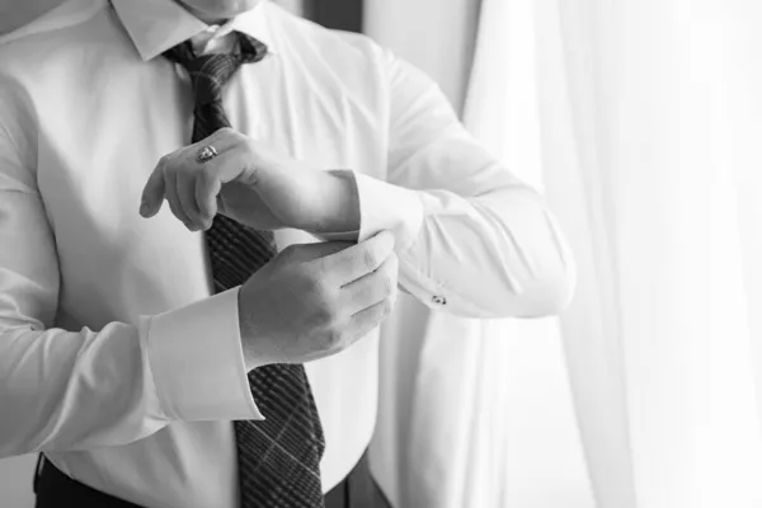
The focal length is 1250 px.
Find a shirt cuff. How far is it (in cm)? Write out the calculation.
Position in the image: (201, 362)
Edge pixels: (189, 305), (213, 419)
Span in the image = sqrt((213 - 189)^2 + (419 - 305)^2) = 116 px
Actual span: about 11.0 cm
Depth = focal length * actual span / span in the image = 1250 * 11.0 / 116 = 118.5 cm
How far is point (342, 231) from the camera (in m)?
1.236
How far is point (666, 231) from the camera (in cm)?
129.4
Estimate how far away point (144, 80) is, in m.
1.360
